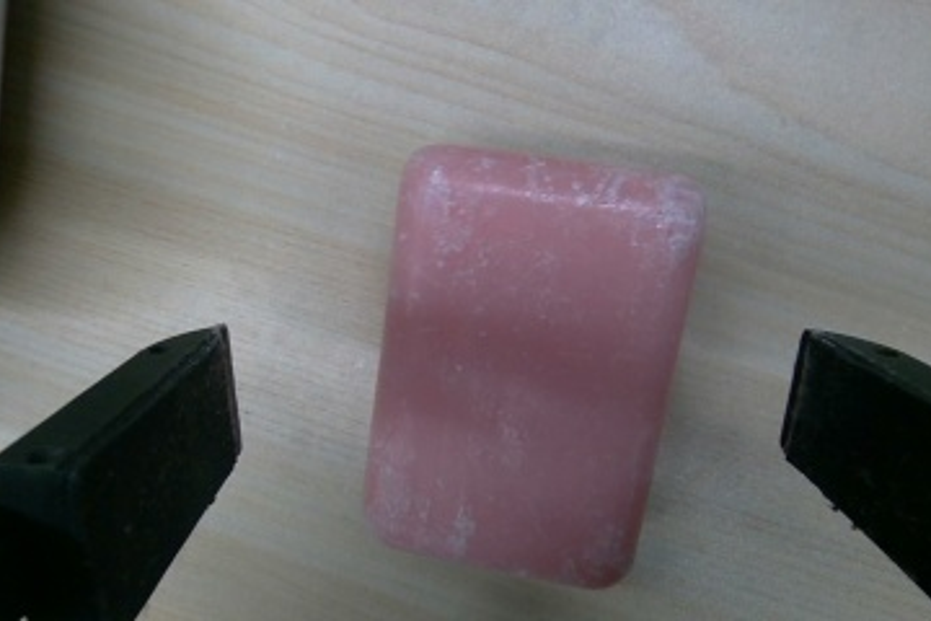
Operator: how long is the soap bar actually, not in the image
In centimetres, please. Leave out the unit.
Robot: 7.4
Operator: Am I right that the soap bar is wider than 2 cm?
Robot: Yes
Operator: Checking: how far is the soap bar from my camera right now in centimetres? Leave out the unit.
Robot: 9.6
